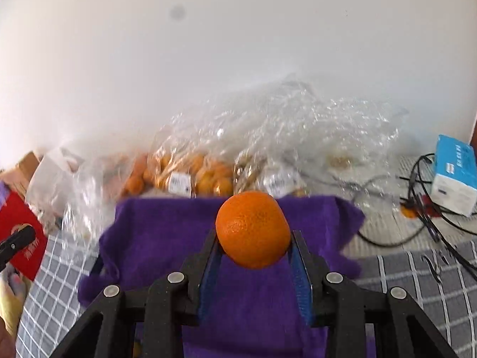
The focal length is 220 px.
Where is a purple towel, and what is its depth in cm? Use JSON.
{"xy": [253, 327], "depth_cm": 19.5}
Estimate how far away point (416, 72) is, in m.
0.27
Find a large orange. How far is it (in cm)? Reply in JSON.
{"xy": [251, 225], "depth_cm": 10.1}
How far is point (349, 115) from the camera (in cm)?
27.9
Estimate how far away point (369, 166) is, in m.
0.32
